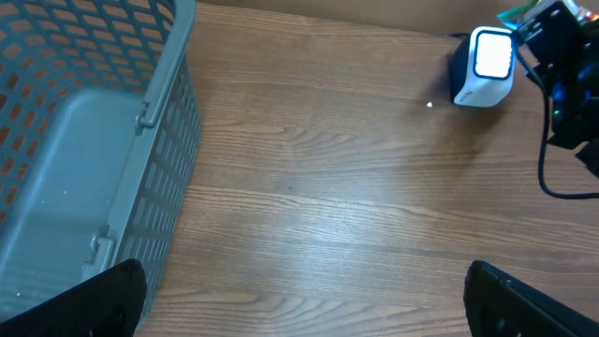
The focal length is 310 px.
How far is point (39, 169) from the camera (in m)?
0.488
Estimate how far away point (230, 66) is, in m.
0.580
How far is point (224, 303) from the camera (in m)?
0.465
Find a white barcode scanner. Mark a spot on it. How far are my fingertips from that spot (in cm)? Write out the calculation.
Where the fingertips would meet: at (298, 277), depth: about 9.5 cm
White barcode scanner: at (481, 65), depth: about 54.5 cm
Ahead = object depth - fingertip depth = 54.5 - 9.5 = 45.0 cm
Right of the fingertips: about 32.6 cm
Down from the fingertips: about -22.2 cm
Distance = sqrt(ahead^2 + right^2 + down^2) = sqrt(45.0^2 + 32.6^2 + (-22.2)^2) = 59.8 cm
